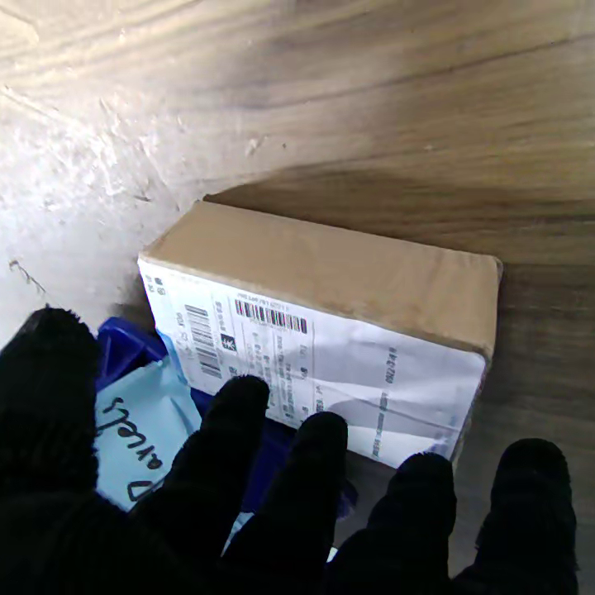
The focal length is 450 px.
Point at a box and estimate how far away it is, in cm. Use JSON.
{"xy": [335, 311], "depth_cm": 12.9}
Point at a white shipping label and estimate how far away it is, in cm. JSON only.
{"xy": [342, 366], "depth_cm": 14.0}
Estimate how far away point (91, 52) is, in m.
0.184
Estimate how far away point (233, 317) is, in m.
0.158
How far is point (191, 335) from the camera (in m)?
0.177
